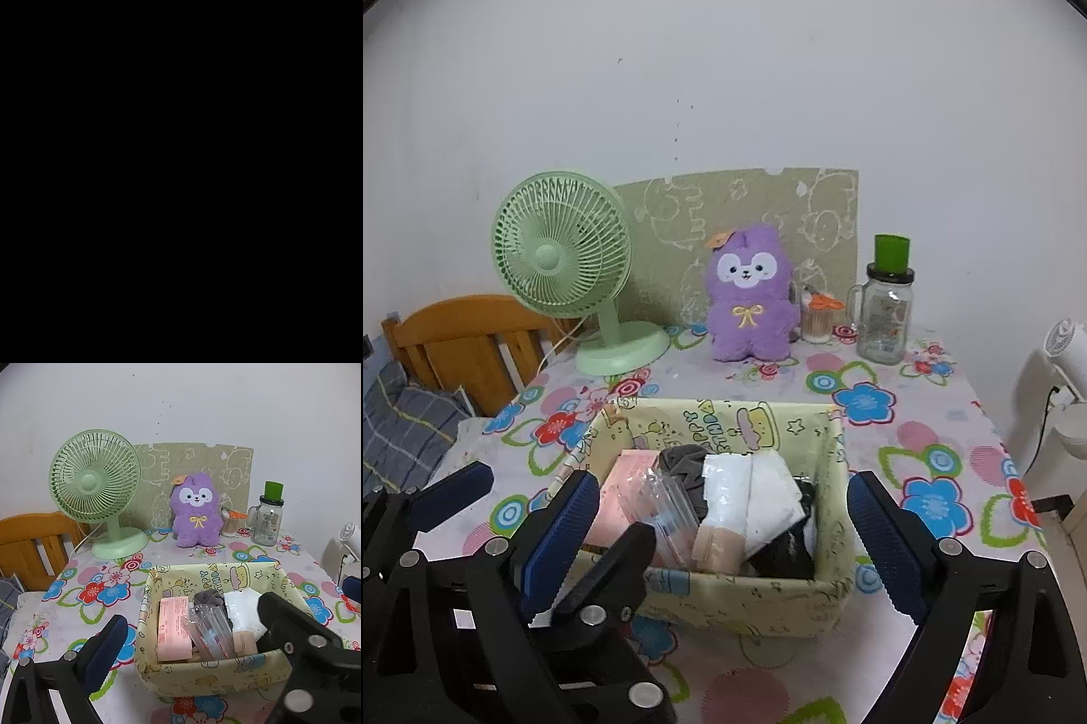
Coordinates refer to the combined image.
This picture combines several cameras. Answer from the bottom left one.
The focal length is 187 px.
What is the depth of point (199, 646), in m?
0.19
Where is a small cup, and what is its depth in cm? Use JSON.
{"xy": [232, 525], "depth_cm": 55.3}
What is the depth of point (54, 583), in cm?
34.9
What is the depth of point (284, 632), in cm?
6.8
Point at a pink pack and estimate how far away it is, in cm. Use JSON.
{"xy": [174, 630], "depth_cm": 20.8}
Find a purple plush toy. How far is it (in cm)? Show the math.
Pixel: (196, 514)
Edges: (174, 513), (219, 508)
Apparent size = sqrt((219 - 174)**2 + (513 - 508)**2) = 45 px
Actual size ~ 12.6 cm
Depth = focal length * actual size / apparent size = 187 * 12.6 / 45 = 52.4 cm
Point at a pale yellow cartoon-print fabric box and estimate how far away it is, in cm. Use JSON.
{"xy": [218, 673], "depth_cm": 13.9}
